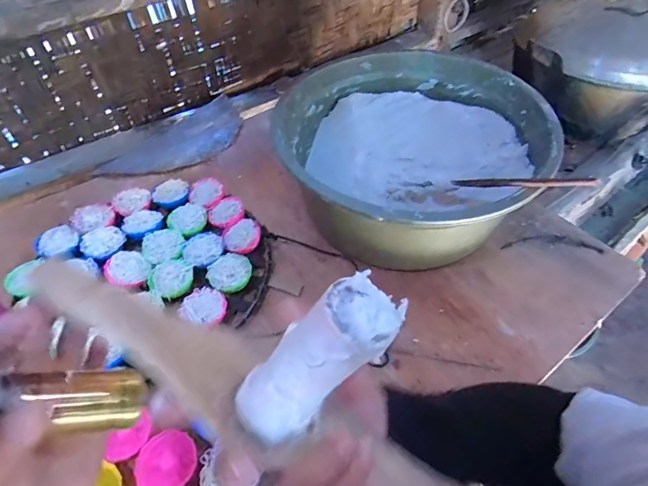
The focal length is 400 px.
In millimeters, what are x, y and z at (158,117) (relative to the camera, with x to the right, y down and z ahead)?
(-374, -284, 909)

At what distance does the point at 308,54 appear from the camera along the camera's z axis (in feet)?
3.423

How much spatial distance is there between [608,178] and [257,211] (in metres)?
0.848

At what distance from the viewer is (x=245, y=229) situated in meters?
0.618

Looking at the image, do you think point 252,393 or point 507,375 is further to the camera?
point 507,375

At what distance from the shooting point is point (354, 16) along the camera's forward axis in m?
1.040

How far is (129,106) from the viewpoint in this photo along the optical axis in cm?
85.9

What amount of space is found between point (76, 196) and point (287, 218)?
38.4 cm

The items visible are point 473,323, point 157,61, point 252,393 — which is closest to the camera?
point 252,393

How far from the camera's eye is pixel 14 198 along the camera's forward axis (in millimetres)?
753

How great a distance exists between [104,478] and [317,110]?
0.605 meters

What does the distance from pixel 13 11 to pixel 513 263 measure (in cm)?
85.8

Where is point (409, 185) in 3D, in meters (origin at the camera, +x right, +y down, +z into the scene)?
(0.128, -0.087, 0.604)

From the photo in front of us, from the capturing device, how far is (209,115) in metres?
0.921

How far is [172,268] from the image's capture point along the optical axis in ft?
1.896

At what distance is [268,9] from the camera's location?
2.972ft

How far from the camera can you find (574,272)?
60.9 centimetres

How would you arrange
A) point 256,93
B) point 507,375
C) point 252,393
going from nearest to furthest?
1. point 252,393
2. point 507,375
3. point 256,93

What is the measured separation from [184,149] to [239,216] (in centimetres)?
26.8

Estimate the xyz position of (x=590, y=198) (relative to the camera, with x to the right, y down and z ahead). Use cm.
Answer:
(64.7, -10.7, 97.7)

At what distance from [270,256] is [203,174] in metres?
0.263

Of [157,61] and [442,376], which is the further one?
[157,61]

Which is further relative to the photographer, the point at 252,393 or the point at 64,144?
the point at 64,144
